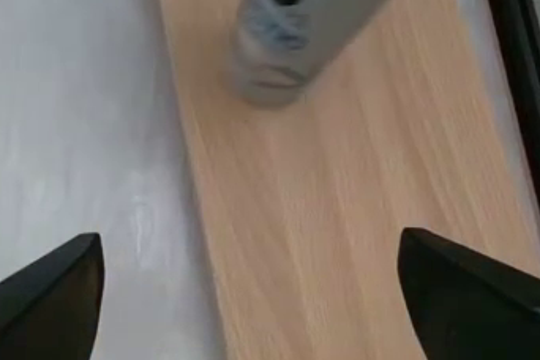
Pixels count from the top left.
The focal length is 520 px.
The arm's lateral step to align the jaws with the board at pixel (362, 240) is eight centimetres to the right.
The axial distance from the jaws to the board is seventeen centimetres.
